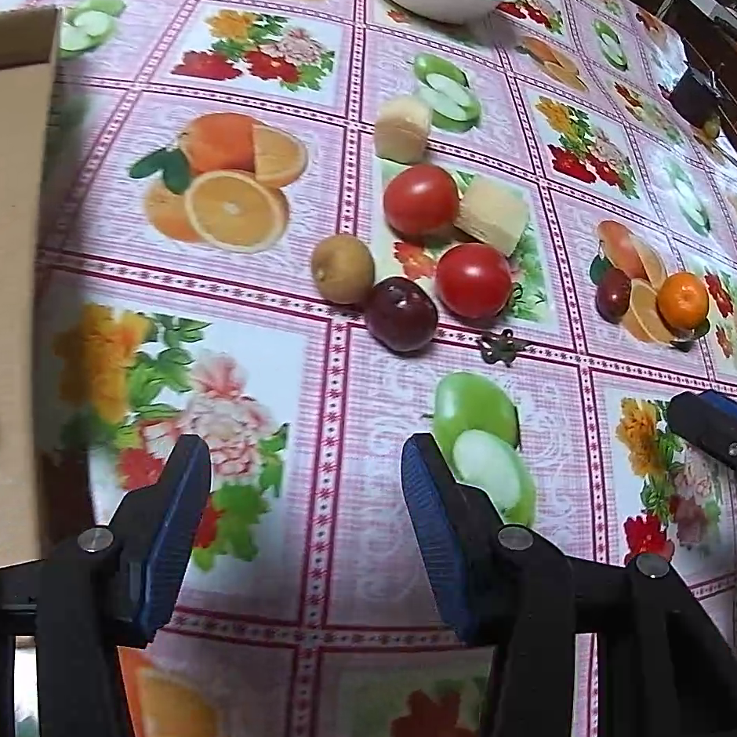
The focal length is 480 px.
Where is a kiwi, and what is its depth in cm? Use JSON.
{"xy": [343, 270], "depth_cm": 17.8}
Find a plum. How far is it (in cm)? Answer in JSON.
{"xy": [401, 314], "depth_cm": 17.5}
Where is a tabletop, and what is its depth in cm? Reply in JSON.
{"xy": [345, 433], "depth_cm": 17.0}
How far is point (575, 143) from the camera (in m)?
0.300
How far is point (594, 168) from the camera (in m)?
0.291
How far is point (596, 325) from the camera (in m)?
0.220
